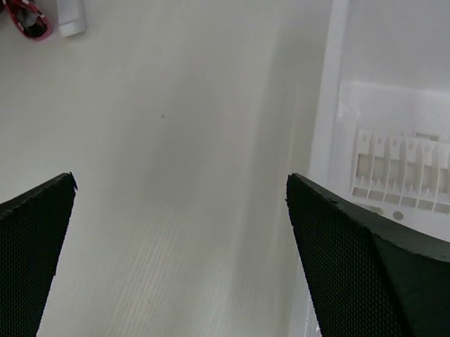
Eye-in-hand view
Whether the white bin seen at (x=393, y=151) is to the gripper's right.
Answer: yes
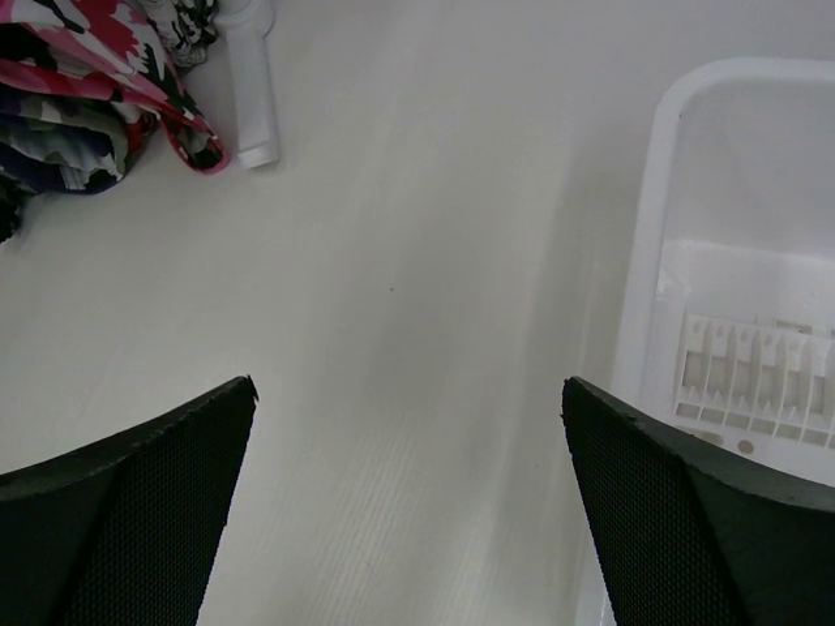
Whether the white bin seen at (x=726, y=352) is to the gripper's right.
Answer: yes
